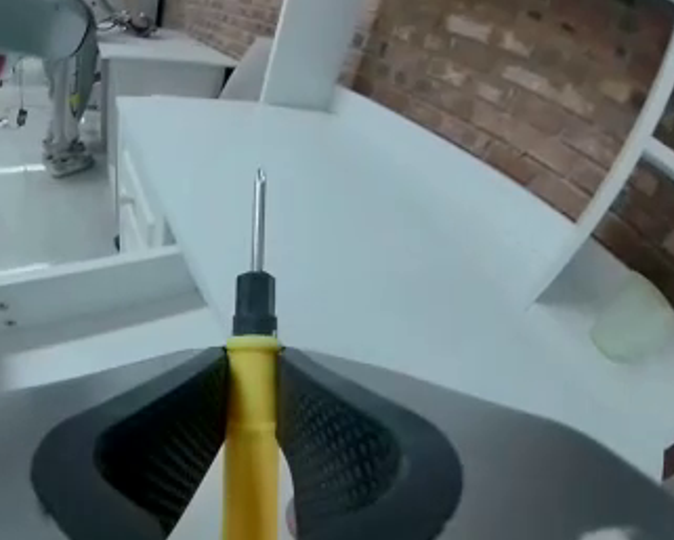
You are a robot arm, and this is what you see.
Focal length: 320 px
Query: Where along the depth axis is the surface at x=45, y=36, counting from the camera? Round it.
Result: About 0.06 m
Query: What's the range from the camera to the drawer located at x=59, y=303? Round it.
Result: About 0.28 m
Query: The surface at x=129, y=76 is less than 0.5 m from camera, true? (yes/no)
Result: No
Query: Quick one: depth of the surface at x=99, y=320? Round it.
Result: About 0.32 m
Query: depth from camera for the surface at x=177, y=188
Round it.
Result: About 0.35 m
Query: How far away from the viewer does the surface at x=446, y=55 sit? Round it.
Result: About 0.66 m
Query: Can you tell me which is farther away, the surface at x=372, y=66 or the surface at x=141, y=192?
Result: The surface at x=372, y=66
